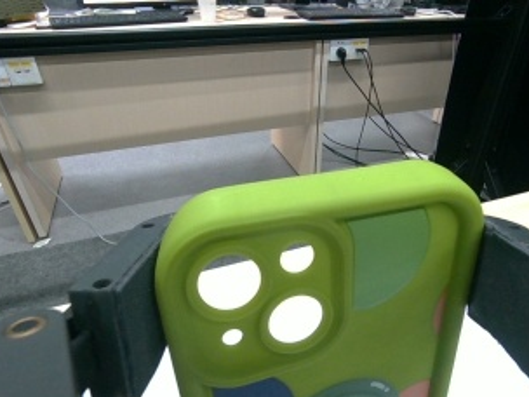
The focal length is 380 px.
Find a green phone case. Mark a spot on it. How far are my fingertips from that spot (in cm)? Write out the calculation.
Where the fingertips would meet: at (327, 230), depth ≈ 11.2 cm
Green phone case: at (326, 305), depth ≈ 8.6 cm
Forward = object depth − fingertip depth = 8.6 − 11.2 = -2.6 cm
Right of the fingertips ≈ -0.3 cm
Down from the fingertips ≈ 1.5 cm
Straight-line distance = √(forward² + right² + down²) = √((-2.6)² + (-0.3)² + 1.5²) = 3.0 cm
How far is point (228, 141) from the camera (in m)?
2.316
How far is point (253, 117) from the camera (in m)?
1.587
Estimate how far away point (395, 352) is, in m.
0.095
